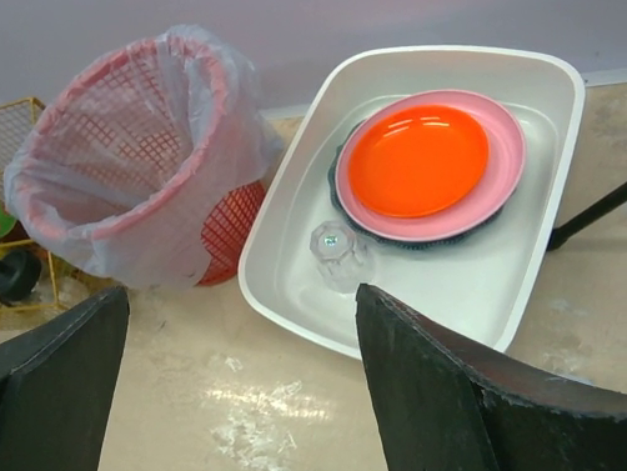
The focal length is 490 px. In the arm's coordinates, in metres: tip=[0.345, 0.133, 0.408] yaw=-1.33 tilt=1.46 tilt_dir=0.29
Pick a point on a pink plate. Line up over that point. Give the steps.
Pink plate: pixel (498, 183)
Spot straight below the gripper: (425, 467)
Error right in the picture ≈ 0.127 m
Error up in the picture ≈ 0.249 m
Picture right, in the arm's axes = (cos(yaw), sin(yaw)) = (cos(-1.33), sin(-1.33)) = (0.238, -0.971)
Picture up, in the arm's axes = (-sin(yaw), cos(yaw)) = (0.971, 0.238)
Move = error right × picture right + error up × picture up = 0.127 × (0.238, -0.971) + 0.249 × (0.971, 0.238) = (0.272, -0.064) m
Target = tip + move = (0.345, 0.133) + (0.272, -0.064) = (0.617, 0.069) m
Distance to move = √(0.272² + (-0.064)²) = 0.279 m
Lined up already (within 0.02 m)? 0.279 ≥ 0.02, so no
